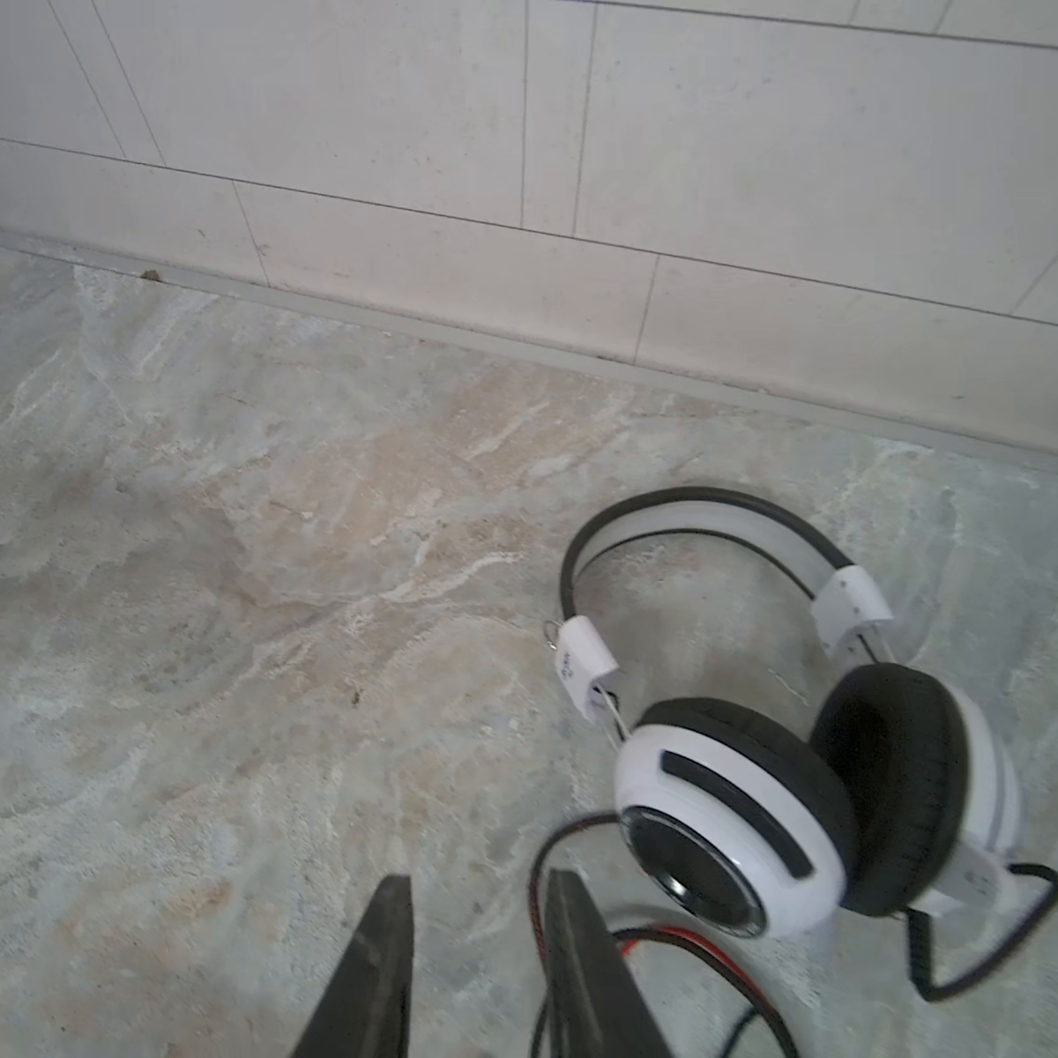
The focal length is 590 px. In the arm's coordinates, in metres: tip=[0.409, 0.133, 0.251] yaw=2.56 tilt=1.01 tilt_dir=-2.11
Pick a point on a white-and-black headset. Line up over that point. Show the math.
White-and-black headset: at (774, 828)
Where the gripper would land: (506, 941)
Error right in the picture ~ 0.103 m
Error up in the picture ~ 0.031 m
Picture right, in the arm's axes = (cos(yaw), sin(yaw)) = (cos(2.56), sin(2.56)) = (-0.836, 0.549)
Picture up, in the arm's axes = (-sin(yaw), cos(yaw)) = (-0.549, -0.836)
Move = error right * picture right + error up * picture up = 0.103 * (-0.836, 0.549) + 0.031 * (-0.549, -0.836) = (-0.103, 0.031) m
Target = tip + move = (0.409, 0.133) + (-0.103, 0.031) = (0.306, 0.164) m
Length of the move = sqrt((-0.103)**2 + 0.031**2) = 0.108 m
Lined up to begin with (within 0.02 m)? 0.108 >= 0.02, so no
